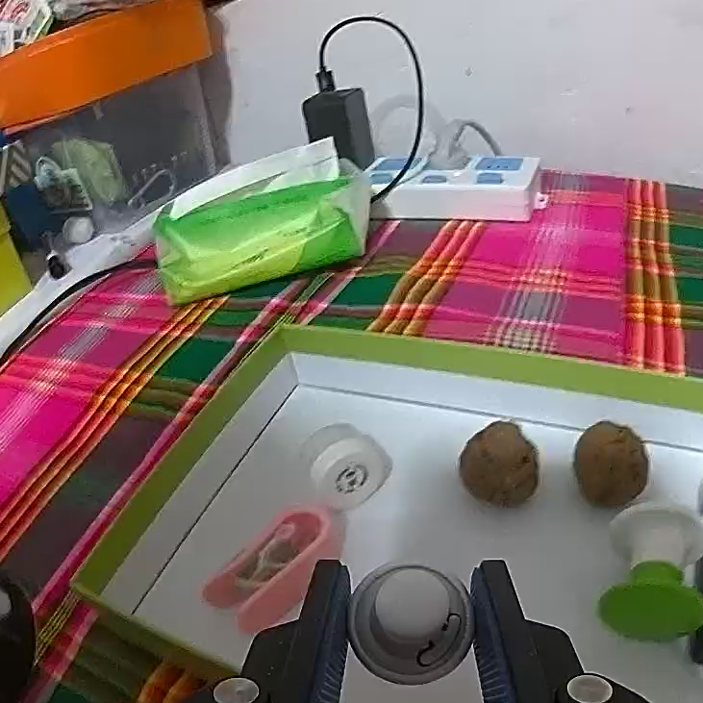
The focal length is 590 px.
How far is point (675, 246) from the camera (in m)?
0.347
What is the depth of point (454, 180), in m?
0.395
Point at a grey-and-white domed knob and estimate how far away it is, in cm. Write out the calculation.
Position in the image: (411, 632)
Opposite edges: (410, 564), (410, 686)
Span in pixels = 686 - 564 = 122 px
Physical span ~ 2.2 cm
Distance = focal length * physical span / span in pixels = 590 * 2.2 / 122 = 10.6 cm
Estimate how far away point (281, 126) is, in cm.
57.1
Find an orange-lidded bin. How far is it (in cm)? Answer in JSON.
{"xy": [91, 45], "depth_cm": 37.4}
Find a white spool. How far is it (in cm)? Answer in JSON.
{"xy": [351, 465], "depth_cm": 20.8}
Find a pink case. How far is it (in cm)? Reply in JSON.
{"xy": [269, 569], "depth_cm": 18.7}
